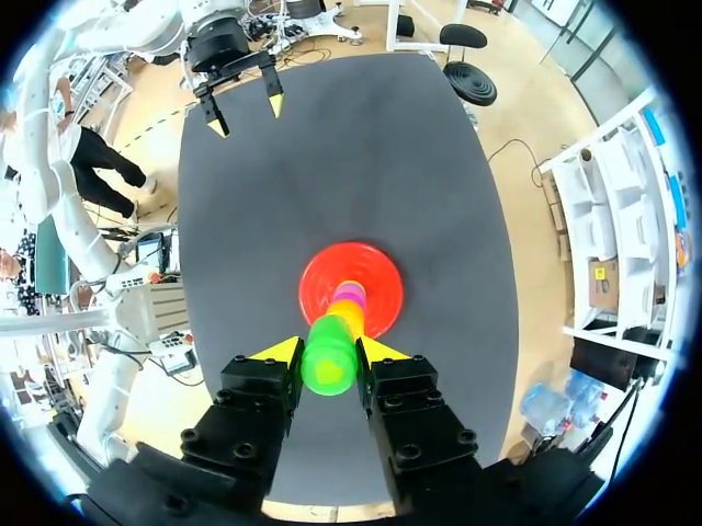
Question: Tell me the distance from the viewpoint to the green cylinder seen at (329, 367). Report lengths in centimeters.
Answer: 8.9

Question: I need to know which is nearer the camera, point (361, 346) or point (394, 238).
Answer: point (361, 346)

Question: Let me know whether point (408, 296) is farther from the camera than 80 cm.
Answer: No

